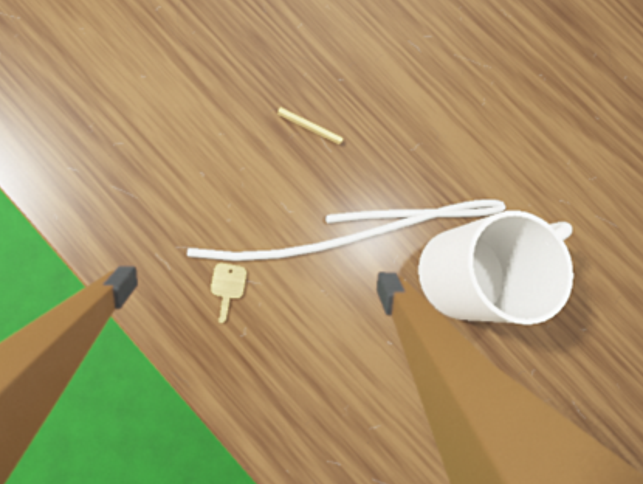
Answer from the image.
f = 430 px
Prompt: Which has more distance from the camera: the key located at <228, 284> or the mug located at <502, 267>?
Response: The mug.

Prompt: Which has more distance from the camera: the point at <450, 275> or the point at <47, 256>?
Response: The point at <47, 256>.

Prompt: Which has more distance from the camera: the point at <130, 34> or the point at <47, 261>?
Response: The point at <47, 261>.

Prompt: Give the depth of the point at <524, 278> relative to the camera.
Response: About 39.7 cm.

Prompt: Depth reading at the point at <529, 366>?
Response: About 42.4 cm.

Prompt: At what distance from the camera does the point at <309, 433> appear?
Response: About 37.2 cm.

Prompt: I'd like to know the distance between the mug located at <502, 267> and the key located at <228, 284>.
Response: About 25.9 cm.

